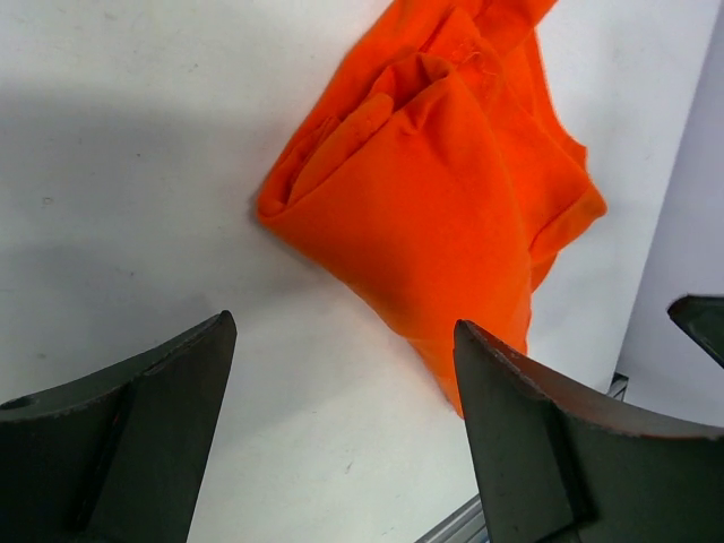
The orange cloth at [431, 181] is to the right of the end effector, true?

Yep.

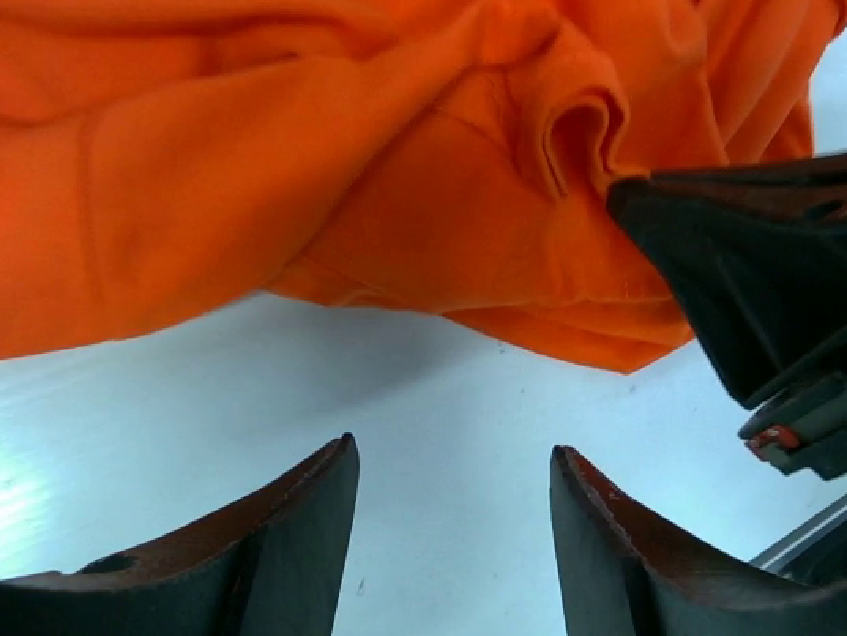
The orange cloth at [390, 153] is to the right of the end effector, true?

Nope.

